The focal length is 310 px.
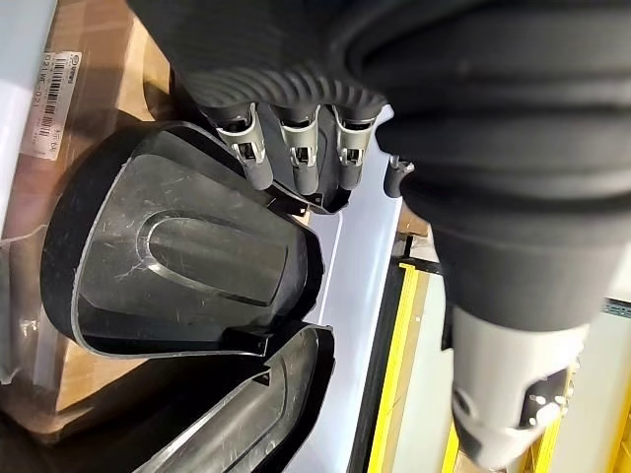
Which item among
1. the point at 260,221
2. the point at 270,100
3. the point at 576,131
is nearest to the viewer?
the point at 576,131

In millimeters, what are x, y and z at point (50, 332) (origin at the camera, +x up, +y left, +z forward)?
(-50, 174, 198)

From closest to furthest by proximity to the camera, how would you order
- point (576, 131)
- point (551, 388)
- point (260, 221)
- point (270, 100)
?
point (576, 131) → point (551, 388) → point (270, 100) → point (260, 221)

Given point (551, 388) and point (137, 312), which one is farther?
point (137, 312)

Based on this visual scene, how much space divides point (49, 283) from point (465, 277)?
19.2 centimetres

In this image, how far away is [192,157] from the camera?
0.764 ft

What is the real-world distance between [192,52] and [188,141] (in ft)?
0.51

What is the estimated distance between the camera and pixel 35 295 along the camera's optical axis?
0.659 feet

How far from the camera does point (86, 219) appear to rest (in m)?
0.15

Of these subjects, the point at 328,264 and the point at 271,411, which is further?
the point at 328,264

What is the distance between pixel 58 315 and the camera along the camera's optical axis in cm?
15.7

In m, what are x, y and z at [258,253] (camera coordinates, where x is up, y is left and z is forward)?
(0.001, 0.068, 0.331)

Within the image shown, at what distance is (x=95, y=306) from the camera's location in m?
0.20

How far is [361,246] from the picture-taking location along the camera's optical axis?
19.30 inches

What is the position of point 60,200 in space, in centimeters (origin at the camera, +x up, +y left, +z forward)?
(2.8, 13.7, 16.2)

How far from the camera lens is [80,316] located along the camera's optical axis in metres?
0.19

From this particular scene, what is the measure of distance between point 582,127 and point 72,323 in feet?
0.66

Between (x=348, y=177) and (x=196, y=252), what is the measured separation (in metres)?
0.15

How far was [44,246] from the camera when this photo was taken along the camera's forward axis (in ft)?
0.52

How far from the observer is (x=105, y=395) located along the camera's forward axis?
221mm

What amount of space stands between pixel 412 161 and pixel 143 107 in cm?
21.4

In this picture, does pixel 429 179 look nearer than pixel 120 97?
Yes

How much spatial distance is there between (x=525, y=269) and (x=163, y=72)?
252 mm
